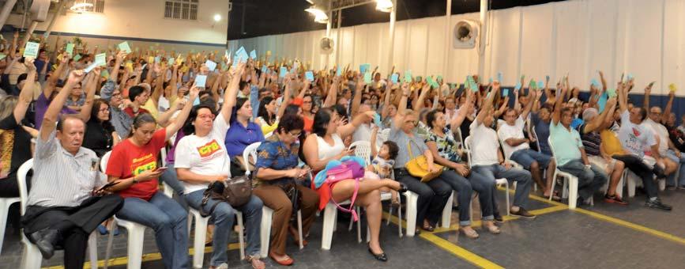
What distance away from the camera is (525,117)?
6047mm

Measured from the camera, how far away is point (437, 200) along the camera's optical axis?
13.4ft

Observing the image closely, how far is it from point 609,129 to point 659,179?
117 cm

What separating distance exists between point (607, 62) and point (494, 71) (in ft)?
8.65

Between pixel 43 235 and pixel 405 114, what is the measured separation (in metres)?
3.06

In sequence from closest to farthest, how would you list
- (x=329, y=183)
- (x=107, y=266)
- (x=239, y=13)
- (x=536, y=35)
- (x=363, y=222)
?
(x=107, y=266)
(x=329, y=183)
(x=363, y=222)
(x=536, y=35)
(x=239, y=13)

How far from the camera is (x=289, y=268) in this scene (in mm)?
3125

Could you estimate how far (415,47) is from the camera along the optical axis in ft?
42.8

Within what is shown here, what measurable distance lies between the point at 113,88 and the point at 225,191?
95.0 inches

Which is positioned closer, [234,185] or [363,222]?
[234,185]

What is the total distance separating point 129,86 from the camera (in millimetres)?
5934

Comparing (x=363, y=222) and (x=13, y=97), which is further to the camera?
(x=363, y=222)

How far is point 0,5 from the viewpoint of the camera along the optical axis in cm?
1073

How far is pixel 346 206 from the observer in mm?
3766

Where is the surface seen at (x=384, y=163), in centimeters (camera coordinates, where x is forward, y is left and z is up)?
(398, -39, -27)

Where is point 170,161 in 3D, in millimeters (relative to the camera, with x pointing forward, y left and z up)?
(3664, 1483, -228)

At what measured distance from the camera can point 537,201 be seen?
5.49 m

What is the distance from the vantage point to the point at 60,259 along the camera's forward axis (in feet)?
10.1

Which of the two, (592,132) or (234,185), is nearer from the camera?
(234,185)

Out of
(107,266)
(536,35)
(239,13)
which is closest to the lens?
(107,266)

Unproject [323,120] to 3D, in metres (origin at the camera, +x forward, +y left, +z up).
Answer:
(3.57, 0.16, 0.12)

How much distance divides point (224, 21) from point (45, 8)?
7.36 metres

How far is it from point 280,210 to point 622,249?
3.08 meters
